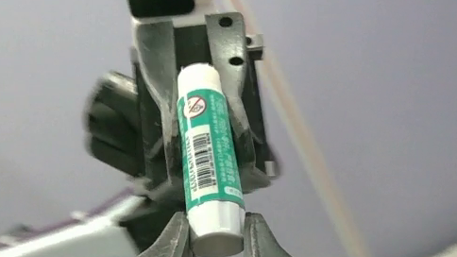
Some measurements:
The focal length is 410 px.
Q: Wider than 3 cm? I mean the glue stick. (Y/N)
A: N
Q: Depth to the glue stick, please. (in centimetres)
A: 13.5 cm
